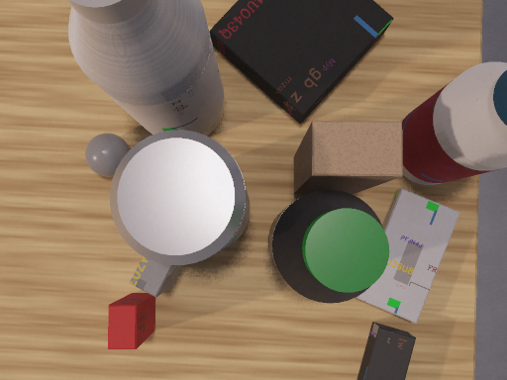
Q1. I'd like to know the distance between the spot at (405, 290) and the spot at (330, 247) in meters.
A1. 0.149

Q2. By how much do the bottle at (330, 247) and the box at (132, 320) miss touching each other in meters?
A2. 0.077

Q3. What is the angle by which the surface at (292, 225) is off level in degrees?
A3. 67

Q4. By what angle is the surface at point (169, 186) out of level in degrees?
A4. 0

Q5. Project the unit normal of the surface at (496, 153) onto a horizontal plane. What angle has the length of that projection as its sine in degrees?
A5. 66

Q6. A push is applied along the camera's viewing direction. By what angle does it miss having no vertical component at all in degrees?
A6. 86

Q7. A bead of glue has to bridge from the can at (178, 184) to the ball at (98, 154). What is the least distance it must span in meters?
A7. 0.030

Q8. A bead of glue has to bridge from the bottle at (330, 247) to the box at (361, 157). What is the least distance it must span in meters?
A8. 0.005

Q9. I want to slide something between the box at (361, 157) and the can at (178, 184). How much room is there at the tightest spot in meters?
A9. 0.029

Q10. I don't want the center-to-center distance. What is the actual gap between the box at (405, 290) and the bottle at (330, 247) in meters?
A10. 0.015

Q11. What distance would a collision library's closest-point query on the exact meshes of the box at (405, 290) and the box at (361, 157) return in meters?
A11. 0.024

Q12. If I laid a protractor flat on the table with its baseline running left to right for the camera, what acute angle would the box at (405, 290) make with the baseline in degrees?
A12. 67

